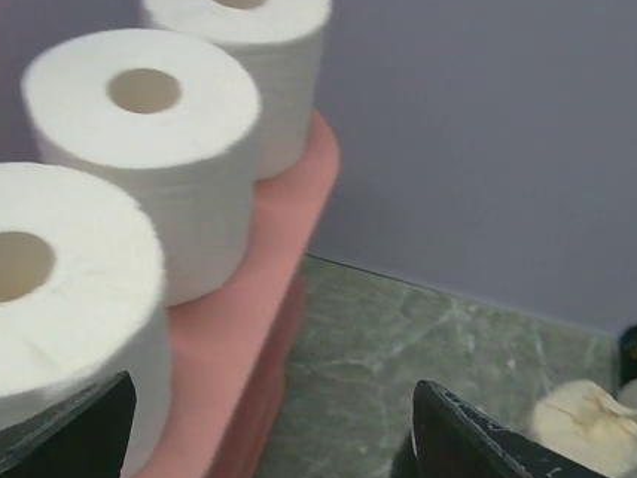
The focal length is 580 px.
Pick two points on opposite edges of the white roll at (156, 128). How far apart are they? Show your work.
Actual span ≈ 13.3 cm
Endpoints: (78, 38), (248, 235)
Span in pixels = √((248 - 78)² + (235 - 38)²) = 260 px
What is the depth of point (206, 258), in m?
0.308
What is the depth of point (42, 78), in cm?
27.4
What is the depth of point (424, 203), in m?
0.738
